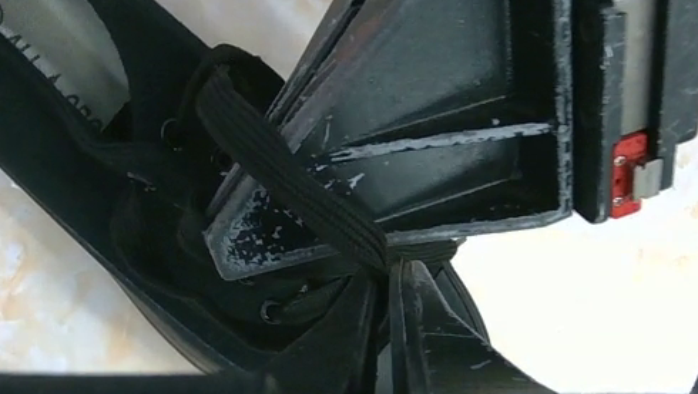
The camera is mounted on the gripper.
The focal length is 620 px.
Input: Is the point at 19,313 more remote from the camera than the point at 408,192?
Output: yep
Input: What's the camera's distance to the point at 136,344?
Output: 23.0 cm
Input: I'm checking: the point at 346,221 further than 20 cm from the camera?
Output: nope
